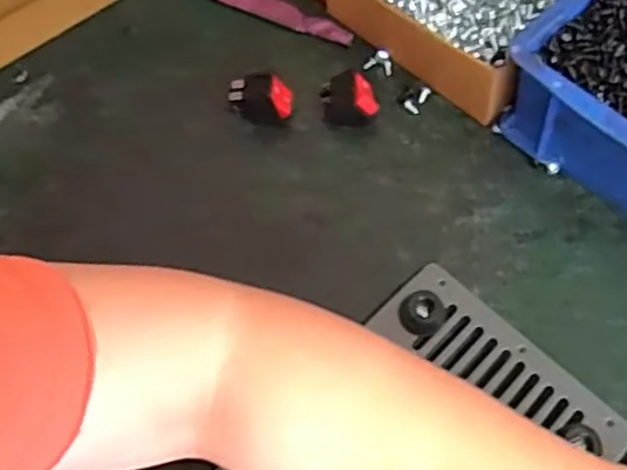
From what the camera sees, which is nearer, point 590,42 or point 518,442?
point 518,442

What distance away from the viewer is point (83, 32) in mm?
554

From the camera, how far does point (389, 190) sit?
18.63 inches

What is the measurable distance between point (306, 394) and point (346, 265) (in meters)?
0.162

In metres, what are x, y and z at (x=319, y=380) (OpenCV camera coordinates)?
(0.004, 0.057, 0.296)

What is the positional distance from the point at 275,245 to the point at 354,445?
0.188 meters

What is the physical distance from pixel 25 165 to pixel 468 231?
0.289 metres

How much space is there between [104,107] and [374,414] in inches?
12.69

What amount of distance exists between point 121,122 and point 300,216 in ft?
0.473

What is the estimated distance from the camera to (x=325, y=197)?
1.554 feet

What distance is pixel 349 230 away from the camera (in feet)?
1.505

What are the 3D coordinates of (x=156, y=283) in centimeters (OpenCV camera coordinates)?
(-6.0, 1.9, 30.8)

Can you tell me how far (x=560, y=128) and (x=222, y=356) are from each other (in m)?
0.261

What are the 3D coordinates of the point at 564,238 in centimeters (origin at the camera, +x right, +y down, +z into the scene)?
(15.8, 0.2, 44.1)

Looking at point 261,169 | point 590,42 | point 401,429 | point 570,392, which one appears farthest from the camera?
point 261,169

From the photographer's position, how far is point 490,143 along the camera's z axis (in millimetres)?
480

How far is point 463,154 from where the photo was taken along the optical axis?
18.86 inches

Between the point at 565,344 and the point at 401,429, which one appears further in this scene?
the point at 565,344

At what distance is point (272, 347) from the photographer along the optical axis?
0.299 meters

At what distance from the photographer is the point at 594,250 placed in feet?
1.430

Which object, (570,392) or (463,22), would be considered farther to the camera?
(463,22)

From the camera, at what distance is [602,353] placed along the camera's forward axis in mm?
405

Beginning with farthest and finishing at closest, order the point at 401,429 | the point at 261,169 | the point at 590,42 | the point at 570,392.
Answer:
the point at 261,169 > the point at 590,42 > the point at 570,392 > the point at 401,429
